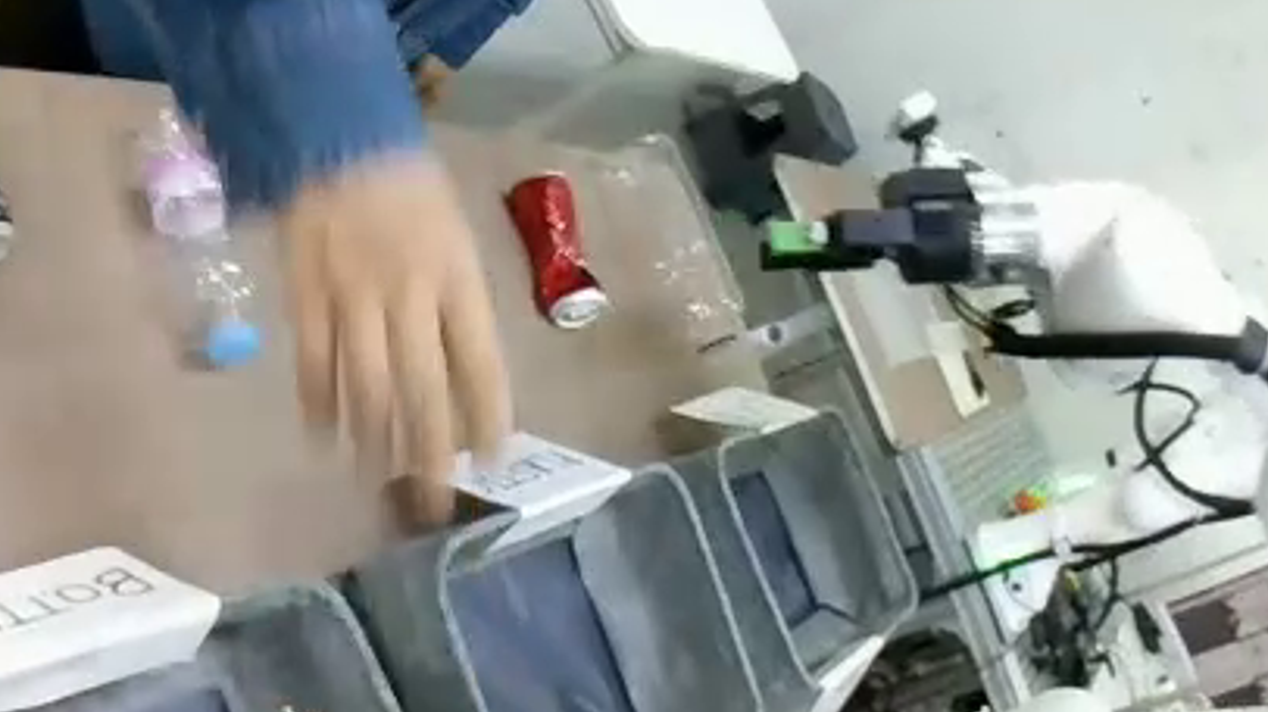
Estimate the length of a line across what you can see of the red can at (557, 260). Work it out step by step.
Physical size ≈ 13.4 cm
Edges: (532, 180), (579, 326)
Size in the image = √((579 - 532)² + (326 - 180)²) = 153 px
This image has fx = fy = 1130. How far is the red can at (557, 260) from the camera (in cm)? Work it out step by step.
Distance from the camera = focal length · physical size / size in the image = 1130 · 13.4 / 153 = 99.0 cm
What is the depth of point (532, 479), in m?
0.75
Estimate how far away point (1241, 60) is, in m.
2.87
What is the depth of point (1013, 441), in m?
2.55
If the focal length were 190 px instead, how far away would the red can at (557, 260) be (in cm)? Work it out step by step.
Distance from the camera = focal length · physical size / size in the image = 190 · 13.4 / 153 = 16.6 cm
